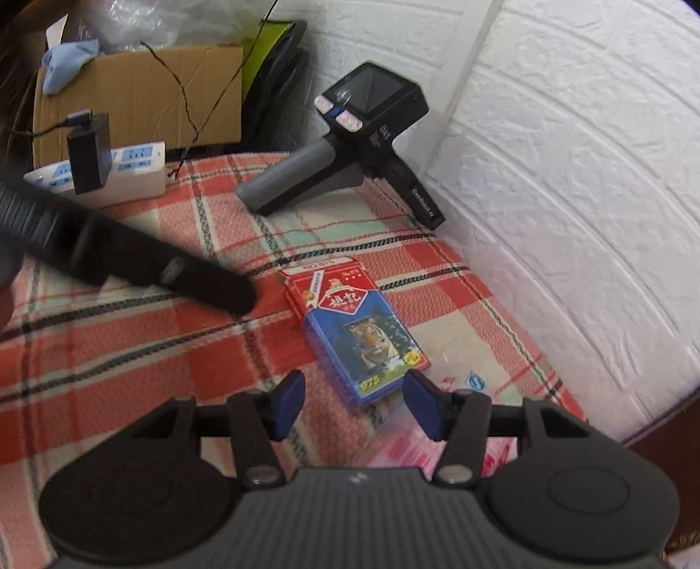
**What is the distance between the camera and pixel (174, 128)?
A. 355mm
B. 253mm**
A

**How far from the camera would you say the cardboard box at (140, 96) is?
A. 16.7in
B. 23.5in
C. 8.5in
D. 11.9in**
D

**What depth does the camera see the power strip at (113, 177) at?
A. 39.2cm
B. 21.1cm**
B

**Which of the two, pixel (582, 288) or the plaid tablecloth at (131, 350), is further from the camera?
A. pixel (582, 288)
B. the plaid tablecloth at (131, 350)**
A

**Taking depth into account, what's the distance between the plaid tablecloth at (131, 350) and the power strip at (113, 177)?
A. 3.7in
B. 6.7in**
B

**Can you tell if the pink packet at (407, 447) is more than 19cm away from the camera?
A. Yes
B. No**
B

